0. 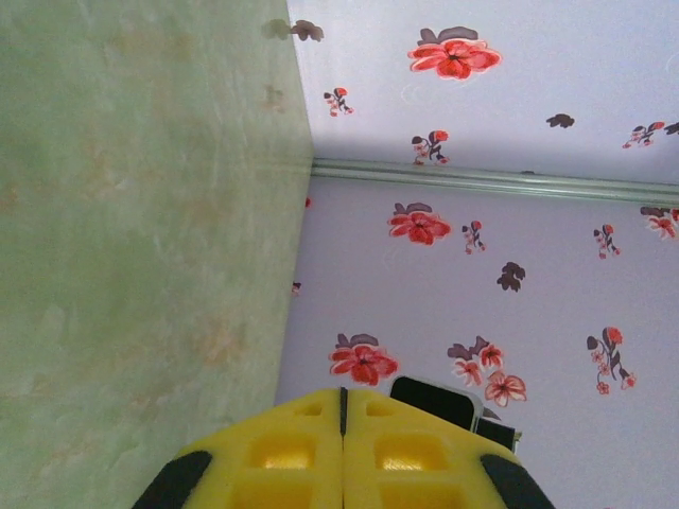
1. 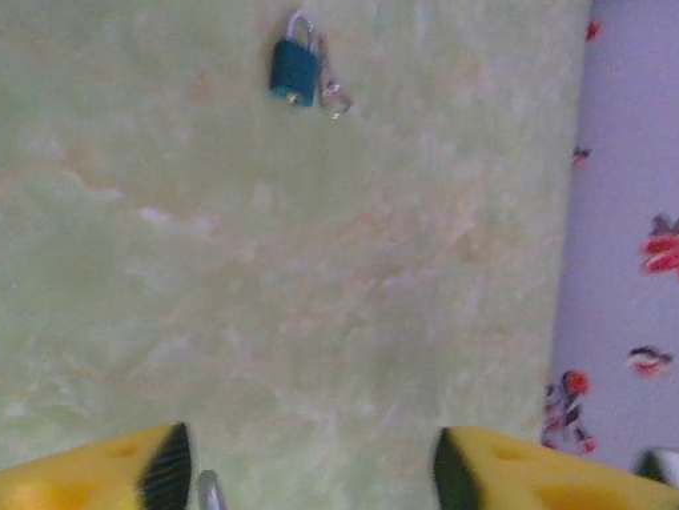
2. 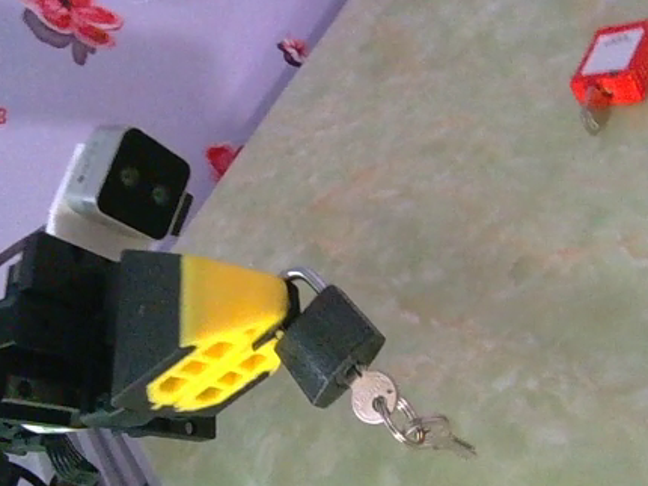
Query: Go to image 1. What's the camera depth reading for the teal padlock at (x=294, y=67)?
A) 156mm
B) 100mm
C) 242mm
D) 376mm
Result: C) 242mm
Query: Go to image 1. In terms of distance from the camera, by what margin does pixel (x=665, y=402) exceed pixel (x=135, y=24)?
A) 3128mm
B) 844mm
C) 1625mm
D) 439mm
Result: D) 439mm
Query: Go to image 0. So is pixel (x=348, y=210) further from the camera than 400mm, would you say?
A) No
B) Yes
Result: B) Yes
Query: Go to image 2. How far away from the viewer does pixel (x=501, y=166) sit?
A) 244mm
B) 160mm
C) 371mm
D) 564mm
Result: C) 371mm
